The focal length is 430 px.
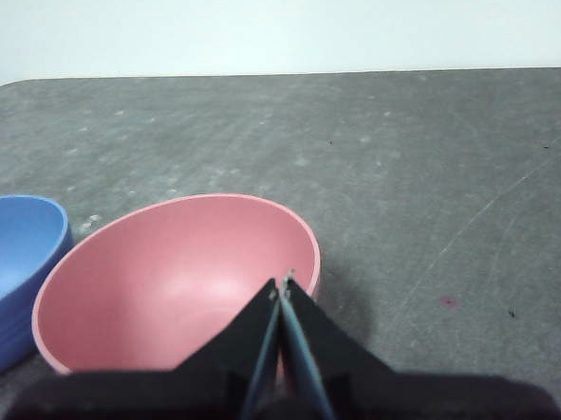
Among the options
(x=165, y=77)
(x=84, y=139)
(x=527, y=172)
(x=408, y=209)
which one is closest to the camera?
(x=408, y=209)

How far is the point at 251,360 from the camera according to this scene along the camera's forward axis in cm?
8.3

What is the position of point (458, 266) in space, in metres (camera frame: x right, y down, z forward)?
(0.130, 0.041, 0.313)

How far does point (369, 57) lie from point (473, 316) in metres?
0.56

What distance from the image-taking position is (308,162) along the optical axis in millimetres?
477

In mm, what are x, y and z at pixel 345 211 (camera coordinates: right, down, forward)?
(58, 2, 386)

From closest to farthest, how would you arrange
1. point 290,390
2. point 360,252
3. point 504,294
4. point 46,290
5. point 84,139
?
point 290,390 → point 46,290 → point 504,294 → point 360,252 → point 84,139

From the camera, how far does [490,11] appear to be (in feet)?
2.11

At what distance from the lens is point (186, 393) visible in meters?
0.05

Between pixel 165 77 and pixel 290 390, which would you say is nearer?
pixel 290 390

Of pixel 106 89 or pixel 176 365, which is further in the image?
pixel 106 89

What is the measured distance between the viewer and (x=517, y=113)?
52.4 cm

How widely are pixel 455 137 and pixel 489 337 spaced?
0.939 ft

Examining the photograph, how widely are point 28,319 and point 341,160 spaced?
330 millimetres

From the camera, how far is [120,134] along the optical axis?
615 mm

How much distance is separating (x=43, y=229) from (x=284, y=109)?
1.282ft

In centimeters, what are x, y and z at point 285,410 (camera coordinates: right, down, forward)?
(0.1, 3.3, 7.0)

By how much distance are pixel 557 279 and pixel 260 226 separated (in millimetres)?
205

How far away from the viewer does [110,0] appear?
80.9 cm

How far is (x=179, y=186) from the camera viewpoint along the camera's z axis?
464 mm

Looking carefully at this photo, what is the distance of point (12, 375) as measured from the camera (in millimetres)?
276

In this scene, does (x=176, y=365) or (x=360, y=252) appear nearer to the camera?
(x=176, y=365)

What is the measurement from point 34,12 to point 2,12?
0.269 ft
